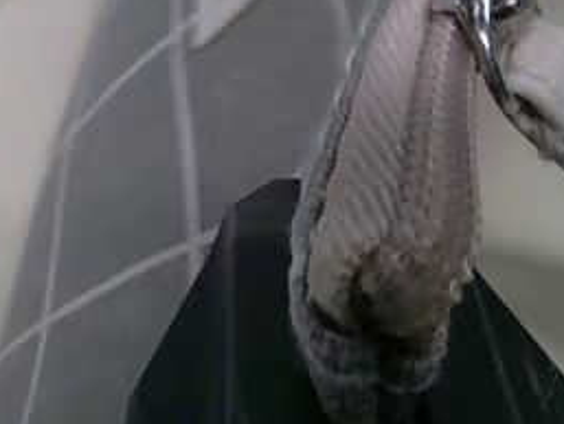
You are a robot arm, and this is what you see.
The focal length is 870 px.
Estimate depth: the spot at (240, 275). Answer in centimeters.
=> 6.9 centimeters
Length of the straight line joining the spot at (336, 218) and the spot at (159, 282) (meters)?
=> 0.062 meters
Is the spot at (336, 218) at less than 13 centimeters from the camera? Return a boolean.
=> true
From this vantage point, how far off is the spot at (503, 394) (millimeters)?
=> 64 millimeters
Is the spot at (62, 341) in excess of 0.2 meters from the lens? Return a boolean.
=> false
